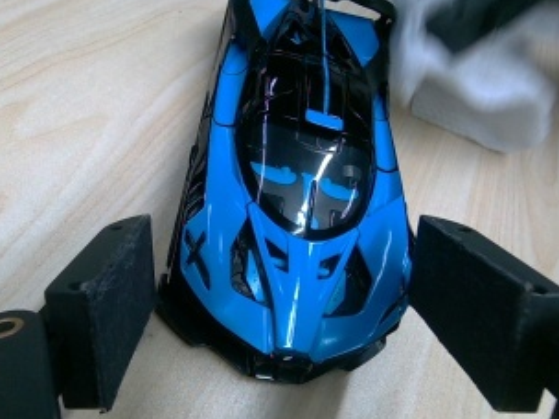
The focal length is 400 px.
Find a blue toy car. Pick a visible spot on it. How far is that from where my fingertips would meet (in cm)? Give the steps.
Where the fingertips would meet: pixel (282, 241), depth ≈ 11.4 cm
Blue toy car: pixel (284, 282), depth ≈ 9.7 cm
Forward = object depth − fingertip depth = 9.7 − 11.4 = -1.7 cm
Right of the fingertips ≈ -0.1 cm
Down from the fingertips ≈ 0.9 cm
Straight-line distance = √(forward² + right² + down²) = √((-1.7)² + (-0.1)² + 0.9²) = 1.9 cm
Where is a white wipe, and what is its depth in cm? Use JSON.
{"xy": [479, 90], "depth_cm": 14.4}
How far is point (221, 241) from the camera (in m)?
0.10
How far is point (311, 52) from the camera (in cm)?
11.5
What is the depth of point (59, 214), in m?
0.11
